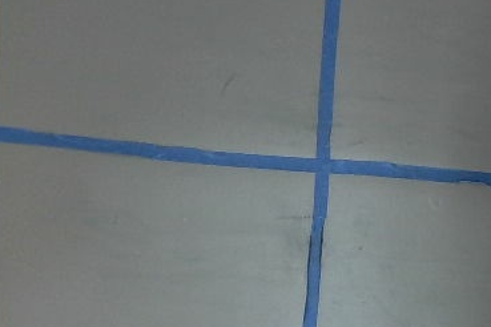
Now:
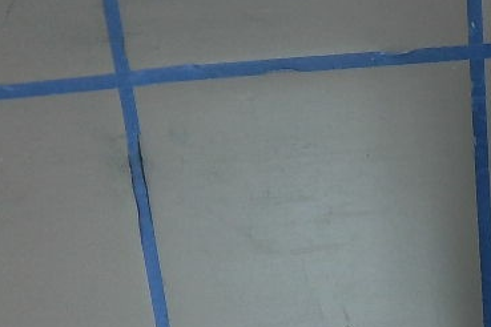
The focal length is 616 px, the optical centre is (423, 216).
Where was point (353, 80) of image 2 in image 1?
out of view
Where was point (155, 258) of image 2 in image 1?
out of view
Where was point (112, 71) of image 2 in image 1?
[313, 156]
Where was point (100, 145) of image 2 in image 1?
[285, 222]
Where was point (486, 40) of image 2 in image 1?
out of view
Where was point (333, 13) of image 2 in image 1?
out of view
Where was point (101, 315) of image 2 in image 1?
out of view
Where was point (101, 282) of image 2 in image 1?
out of view
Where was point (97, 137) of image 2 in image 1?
[284, 214]
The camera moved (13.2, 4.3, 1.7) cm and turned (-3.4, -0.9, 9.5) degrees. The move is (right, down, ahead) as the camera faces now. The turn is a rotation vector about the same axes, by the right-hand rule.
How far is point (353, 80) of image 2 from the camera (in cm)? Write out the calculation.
In image 1: out of view, so can't triangulate
Estimated depth ≈ 42.0 cm
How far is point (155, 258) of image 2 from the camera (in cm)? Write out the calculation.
In image 1: out of view, so can't triangulate
Estimated depth ≈ 44.5 cm
